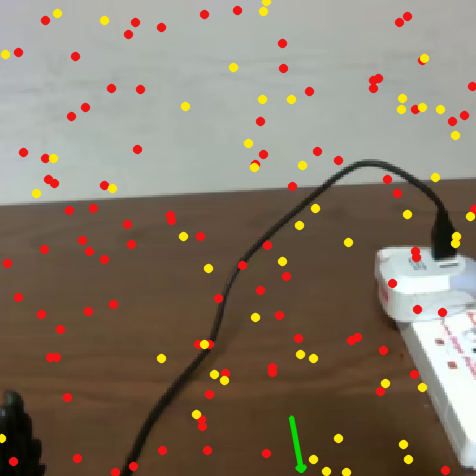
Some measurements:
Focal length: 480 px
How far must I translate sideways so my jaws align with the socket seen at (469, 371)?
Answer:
12.6 centimetres to the right
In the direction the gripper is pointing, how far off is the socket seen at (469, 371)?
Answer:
roughly 17.2 centimetres
